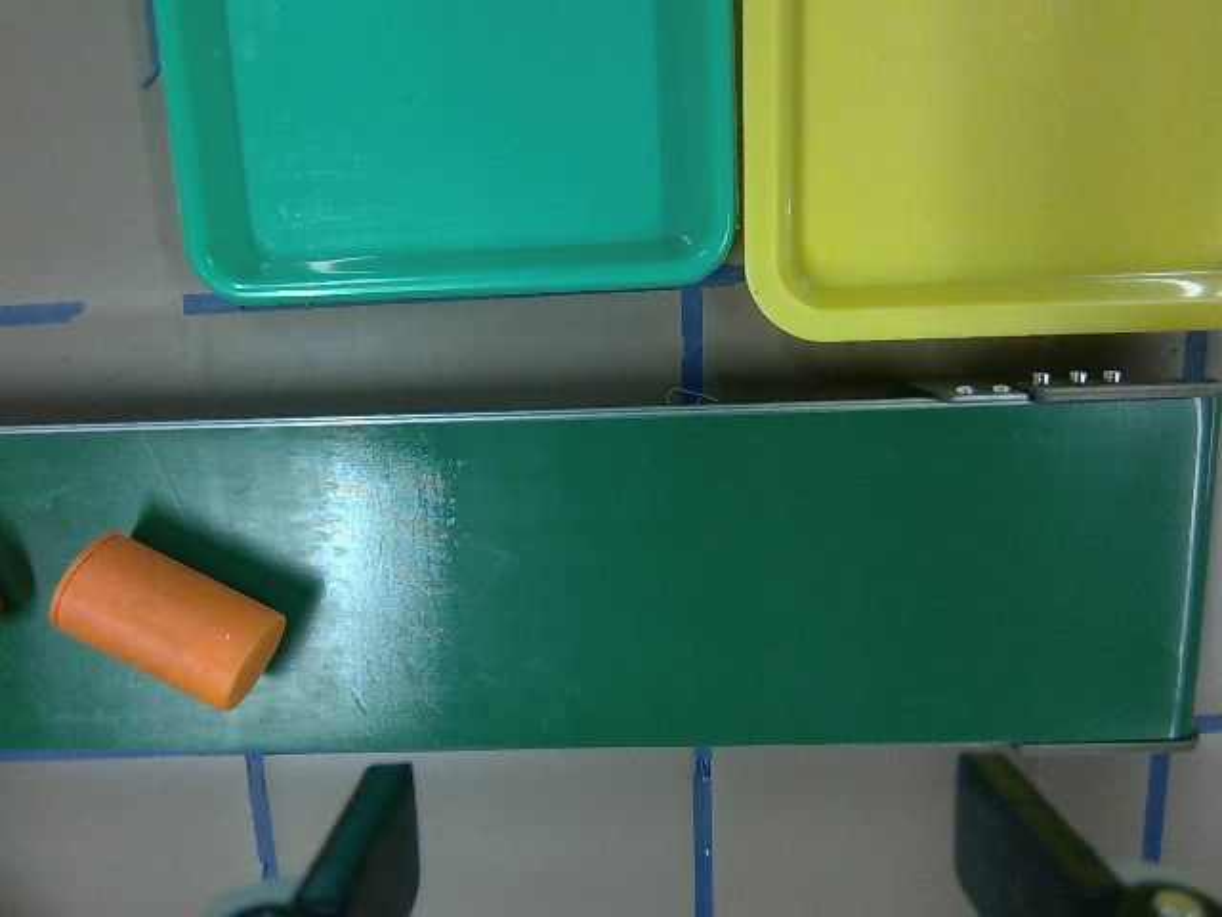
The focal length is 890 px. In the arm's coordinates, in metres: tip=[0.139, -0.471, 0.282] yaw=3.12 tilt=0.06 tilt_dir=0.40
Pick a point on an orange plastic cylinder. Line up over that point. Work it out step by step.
Orange plastic cylinder: pixel (146, 610)
Spot straight below the gripper: (671, 524)
Error right in the picture: about -0.217 m
Error up in the picture: about -0.027 m
Picture right, in the arm's axes = (cos(yaw), sin(yaw)) = (cos(3.12), sin(3.12)) = (-1.000, 0.022)
Picture up, in the arm's axes = (-sin(yaw), cos(yaw)) = (-0.022, -1.000)
Move = error right * picture right + error up * picture up = -0.217 * (-1.000, 0.022) + (-0.027) * (-0.022, -1.000) = (0.218, 0.022) m
New position = tip + move = (0.139, -0.471) + (0.218, 0.022) = (0.357, -0.449) m
Distance to move = sqrt(0.218^2 + 0.022^2) = 0.219 m
Lined up already (within 0.02 m)? 0.219 >= 0.02, so no
